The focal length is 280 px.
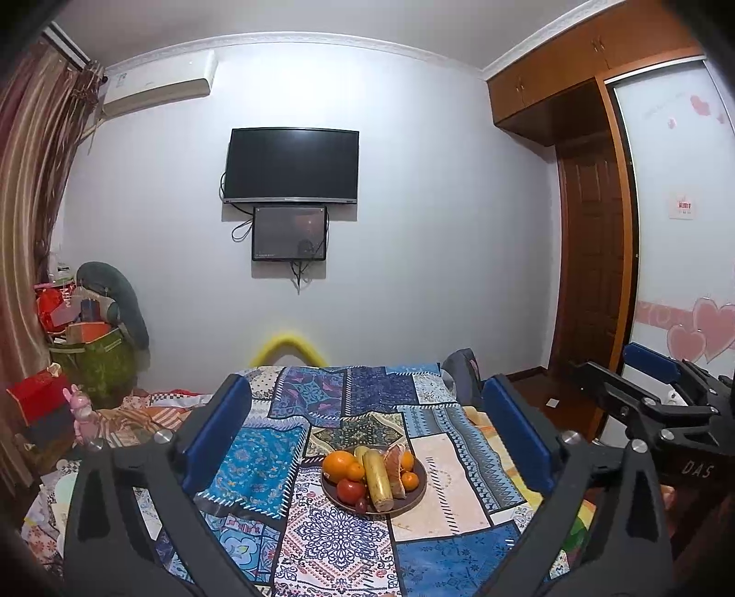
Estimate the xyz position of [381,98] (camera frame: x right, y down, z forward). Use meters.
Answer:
(0.084, -1.250, 1.478)

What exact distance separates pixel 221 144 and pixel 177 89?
54.5 cm

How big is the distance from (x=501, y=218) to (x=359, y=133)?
1.14 meters

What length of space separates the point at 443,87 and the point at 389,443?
2.13 meters

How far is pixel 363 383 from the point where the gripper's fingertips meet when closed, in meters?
0.75

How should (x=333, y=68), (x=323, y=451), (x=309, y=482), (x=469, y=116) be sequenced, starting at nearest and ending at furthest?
(x=309, y=482), (x=323, y=451), (x=333, y=68), (x=469, y=116)

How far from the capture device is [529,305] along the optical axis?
1997 mm

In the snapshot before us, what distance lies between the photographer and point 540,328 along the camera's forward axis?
2.08 metres

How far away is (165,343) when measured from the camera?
1.34m

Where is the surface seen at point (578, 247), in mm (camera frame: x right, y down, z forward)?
(1640, -376, 1740)

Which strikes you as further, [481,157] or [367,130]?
[481,157]

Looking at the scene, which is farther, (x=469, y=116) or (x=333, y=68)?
(x=469, y=116)

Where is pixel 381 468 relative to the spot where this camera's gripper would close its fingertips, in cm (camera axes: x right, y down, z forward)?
(2.1, 25.1, 27.4)

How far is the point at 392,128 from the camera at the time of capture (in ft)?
5.01

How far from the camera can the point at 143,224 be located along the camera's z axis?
1.22 meters

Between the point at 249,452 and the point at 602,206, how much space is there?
2.39m

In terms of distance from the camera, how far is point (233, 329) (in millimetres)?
1452

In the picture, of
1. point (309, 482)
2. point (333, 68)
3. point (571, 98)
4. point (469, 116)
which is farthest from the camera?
point (469, 116)

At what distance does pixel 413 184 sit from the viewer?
161.2 cm

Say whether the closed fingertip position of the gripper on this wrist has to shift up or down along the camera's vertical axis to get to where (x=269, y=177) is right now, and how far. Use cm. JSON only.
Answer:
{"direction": "up", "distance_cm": 65.5}

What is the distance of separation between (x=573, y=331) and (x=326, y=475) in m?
2.20

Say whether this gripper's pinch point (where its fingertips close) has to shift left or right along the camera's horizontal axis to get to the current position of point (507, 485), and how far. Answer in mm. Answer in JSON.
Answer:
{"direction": "right", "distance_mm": 270}

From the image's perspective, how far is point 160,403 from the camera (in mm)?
771

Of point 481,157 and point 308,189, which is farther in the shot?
point 481,157

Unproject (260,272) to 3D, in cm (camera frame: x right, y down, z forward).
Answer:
(-59.0, -12.7, 145.7)

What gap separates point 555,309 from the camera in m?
2.01

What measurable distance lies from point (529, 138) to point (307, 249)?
6.518 ft
